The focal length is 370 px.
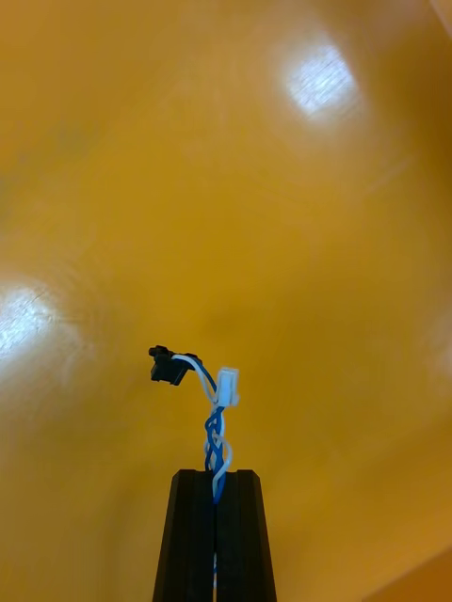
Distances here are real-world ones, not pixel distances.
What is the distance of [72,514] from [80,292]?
0.286 ft

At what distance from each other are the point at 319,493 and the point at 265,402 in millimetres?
43

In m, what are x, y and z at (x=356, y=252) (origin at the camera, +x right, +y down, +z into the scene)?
(0.046, -0.016, 0.123)

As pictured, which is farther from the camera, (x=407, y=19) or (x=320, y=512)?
(x=320, y=512)

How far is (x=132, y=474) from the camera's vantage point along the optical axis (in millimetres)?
137

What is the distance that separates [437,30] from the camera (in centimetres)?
11.0

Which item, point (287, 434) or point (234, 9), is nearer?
point (234, 9)

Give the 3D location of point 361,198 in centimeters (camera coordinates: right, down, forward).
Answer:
(4.6, -3.3, 11.9)

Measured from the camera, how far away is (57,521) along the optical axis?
0.141 m

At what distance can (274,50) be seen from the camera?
0.364 ft

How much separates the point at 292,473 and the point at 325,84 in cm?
13.3

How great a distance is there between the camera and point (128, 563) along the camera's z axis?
0.477ft

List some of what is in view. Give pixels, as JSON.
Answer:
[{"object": "blue-and-white cable", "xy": [215, 428]}]

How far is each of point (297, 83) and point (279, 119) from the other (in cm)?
1.2

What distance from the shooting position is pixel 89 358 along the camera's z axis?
0.129 m

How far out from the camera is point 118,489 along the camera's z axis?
0.455 ft

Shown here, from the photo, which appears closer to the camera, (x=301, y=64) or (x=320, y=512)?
(x=301, y=64)

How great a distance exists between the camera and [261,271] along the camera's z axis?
124mm
